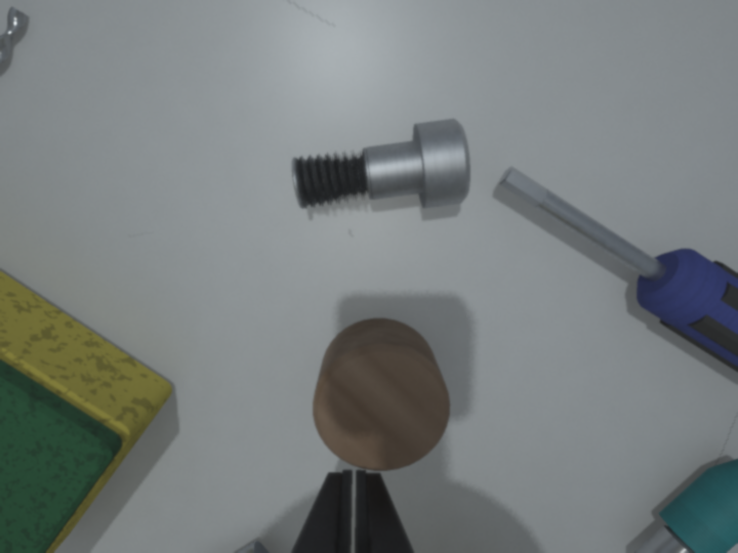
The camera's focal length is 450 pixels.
In this picture, how far from the camera is the cylinder? Answer: 99 mm
In this picture, how far from the camera is the surface at (186, 137)? Answer: 109 mm
In this picture, how far from the camera is the screwdriver seen at (665, 281)? Answer: 103 mm
In this picture, how far from the camera is the plug seen at (700, 515)? Answer: 117 mm
In this picture, how far from the camera is the surface at (526, 518)? Answer: 130 mm
In this picture, how far from the camera is the bolt? Answer: 96 mm
How far in front of the tool tip does the surface at (437, 527) sit along the gripper's axis, ignoring sideways offset? Answer: 25 mm
Where is the cylinder left-right relative to the gripper fingers, and how far? Answer: right 6 mm
